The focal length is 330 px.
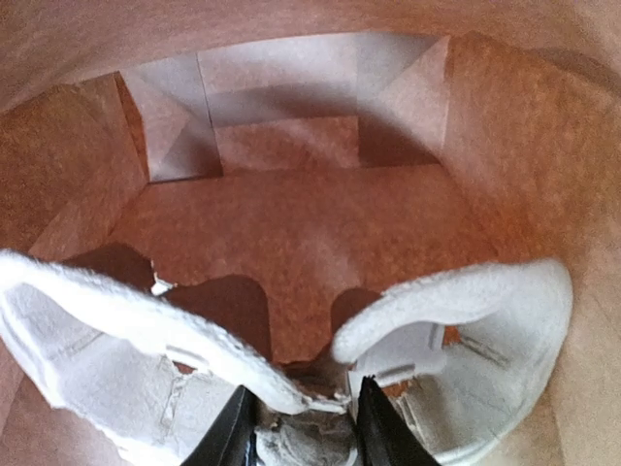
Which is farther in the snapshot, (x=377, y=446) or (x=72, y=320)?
(x=72, y=320)

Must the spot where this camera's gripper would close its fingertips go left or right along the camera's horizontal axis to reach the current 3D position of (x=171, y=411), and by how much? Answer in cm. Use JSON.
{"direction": "left", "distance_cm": 5.1}

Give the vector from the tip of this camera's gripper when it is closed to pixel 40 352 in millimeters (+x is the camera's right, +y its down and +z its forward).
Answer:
(-87, -12, -13)

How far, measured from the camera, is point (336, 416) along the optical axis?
7.7cm

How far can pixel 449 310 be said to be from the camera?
0.078 meters

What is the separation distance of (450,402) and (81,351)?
0.432ft

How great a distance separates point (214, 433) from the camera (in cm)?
6.6

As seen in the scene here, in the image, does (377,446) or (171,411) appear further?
(171,411)

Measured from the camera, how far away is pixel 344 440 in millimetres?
75

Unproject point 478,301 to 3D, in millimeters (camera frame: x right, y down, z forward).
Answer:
(46, 19, 78)

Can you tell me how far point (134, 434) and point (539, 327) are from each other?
0.146 meters

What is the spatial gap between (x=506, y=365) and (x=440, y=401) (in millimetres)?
27

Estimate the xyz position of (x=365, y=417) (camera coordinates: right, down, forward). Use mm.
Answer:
(17, 50, 79)

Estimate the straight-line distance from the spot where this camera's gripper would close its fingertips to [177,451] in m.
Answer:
0.056

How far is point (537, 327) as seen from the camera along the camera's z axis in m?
0.086

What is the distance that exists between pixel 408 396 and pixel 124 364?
0.343ft

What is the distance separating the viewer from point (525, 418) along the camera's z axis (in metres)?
0.096

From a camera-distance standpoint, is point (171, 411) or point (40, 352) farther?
point (171, 411)

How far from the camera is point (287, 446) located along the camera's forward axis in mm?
73

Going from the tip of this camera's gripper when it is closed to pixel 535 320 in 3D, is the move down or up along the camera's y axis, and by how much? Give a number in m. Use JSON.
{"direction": "up", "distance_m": 0.023}

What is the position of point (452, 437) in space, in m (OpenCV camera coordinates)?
(0.055, 0.076, 0.098)

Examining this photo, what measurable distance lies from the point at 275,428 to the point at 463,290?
2.31 inches

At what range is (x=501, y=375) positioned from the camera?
0.095m

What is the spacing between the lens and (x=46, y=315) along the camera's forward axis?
3.27 inches
